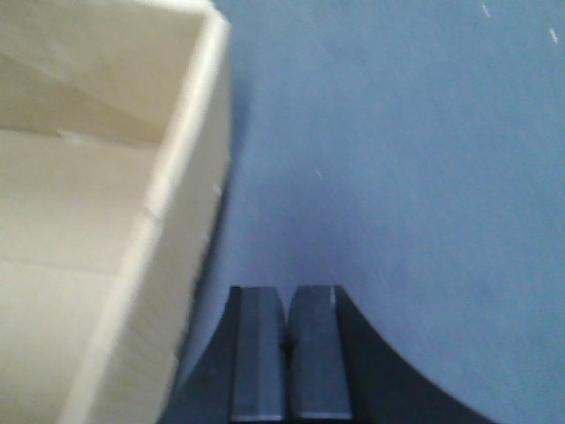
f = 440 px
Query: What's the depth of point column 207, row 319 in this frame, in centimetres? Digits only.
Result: 38.4
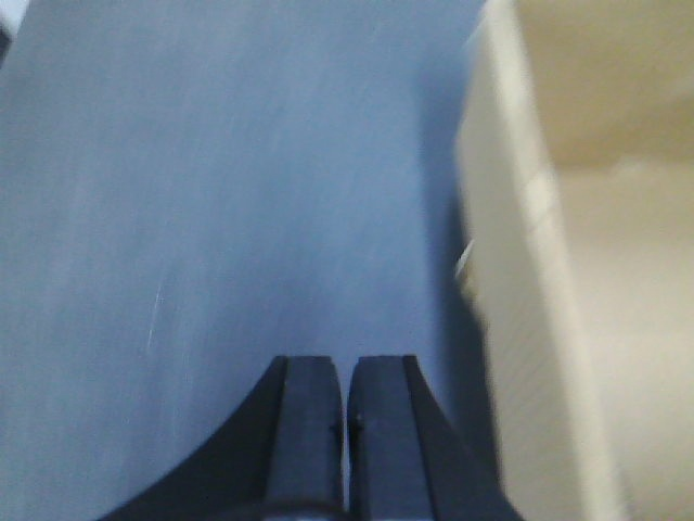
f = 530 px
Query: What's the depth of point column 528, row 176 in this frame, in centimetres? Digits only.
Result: 22.6
